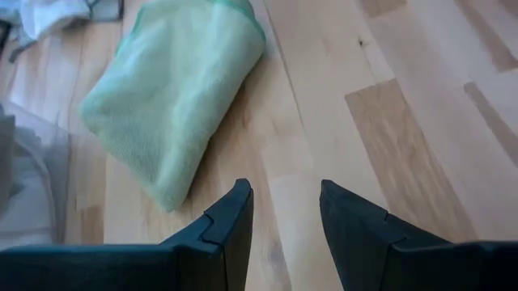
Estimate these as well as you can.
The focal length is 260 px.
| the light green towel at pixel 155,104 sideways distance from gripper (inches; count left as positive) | 4.4 |
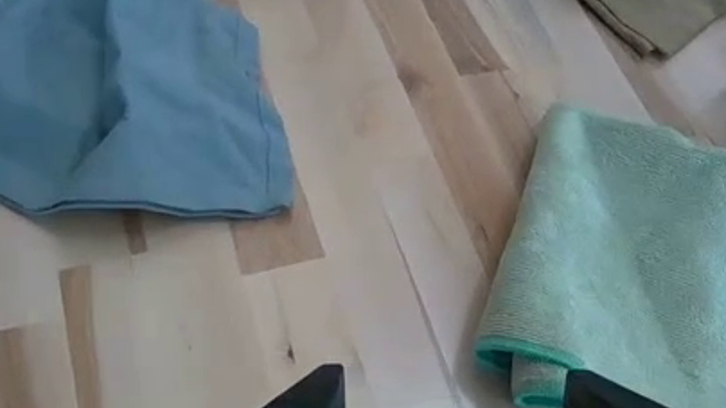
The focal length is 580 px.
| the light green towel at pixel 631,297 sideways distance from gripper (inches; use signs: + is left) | -4.3 |
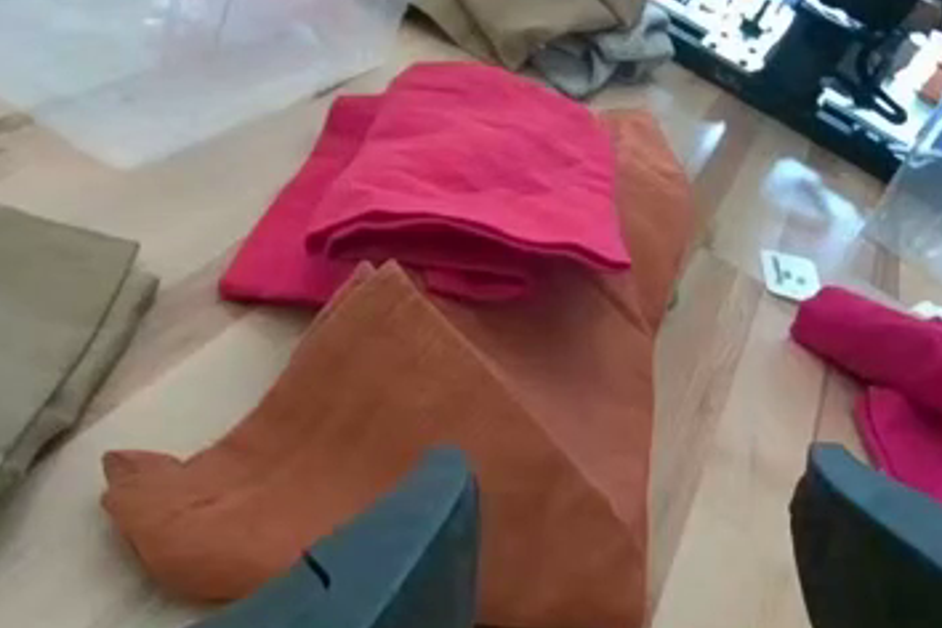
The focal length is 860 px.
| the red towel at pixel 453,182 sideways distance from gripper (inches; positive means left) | 1.9 |
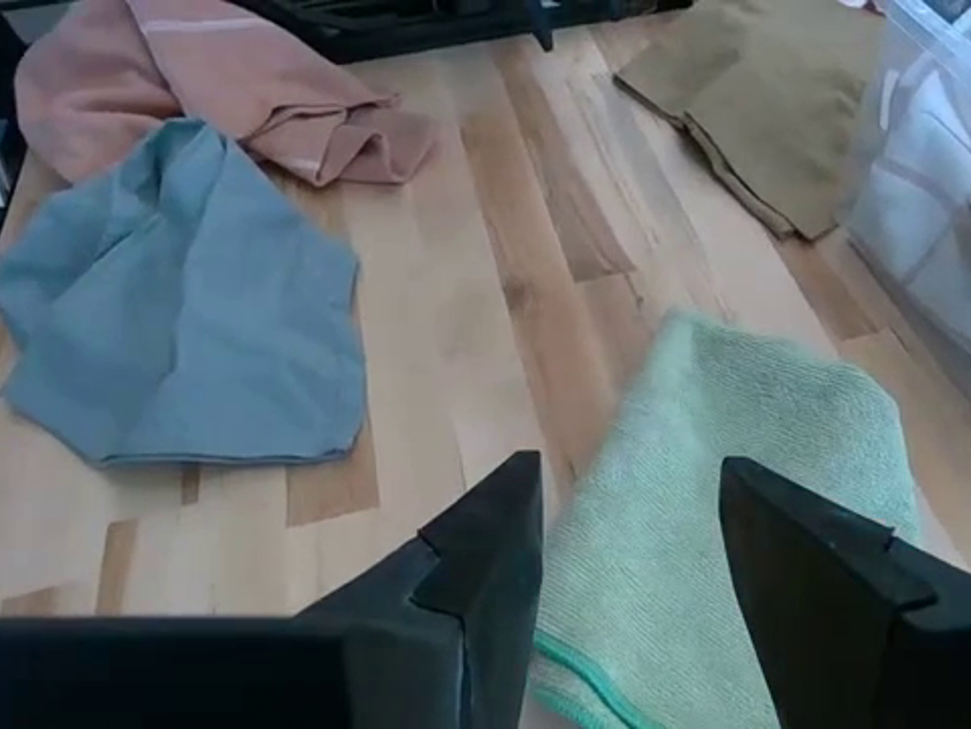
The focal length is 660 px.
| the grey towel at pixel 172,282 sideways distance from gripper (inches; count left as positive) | 9.3 |
